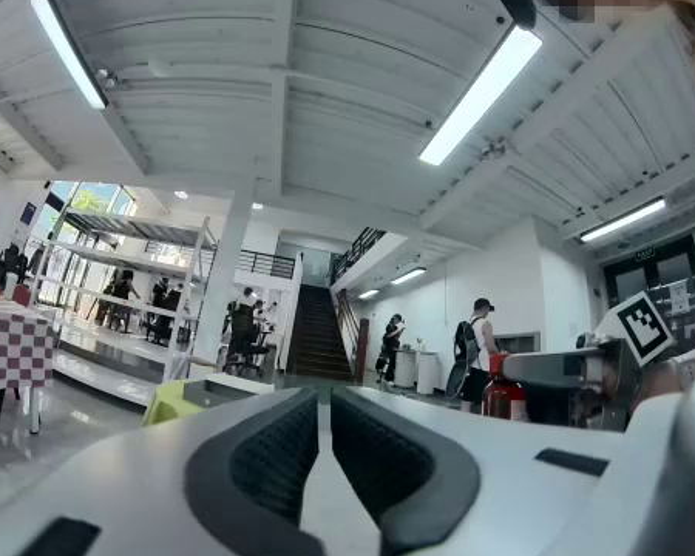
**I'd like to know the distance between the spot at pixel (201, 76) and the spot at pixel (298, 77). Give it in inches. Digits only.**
33.9

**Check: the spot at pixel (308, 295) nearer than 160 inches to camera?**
no

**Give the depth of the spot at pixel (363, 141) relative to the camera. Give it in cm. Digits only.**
212.3

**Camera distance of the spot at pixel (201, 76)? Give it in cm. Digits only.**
137.2

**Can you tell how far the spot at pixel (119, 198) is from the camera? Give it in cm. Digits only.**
467.8

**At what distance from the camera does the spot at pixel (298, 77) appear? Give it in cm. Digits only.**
148.8

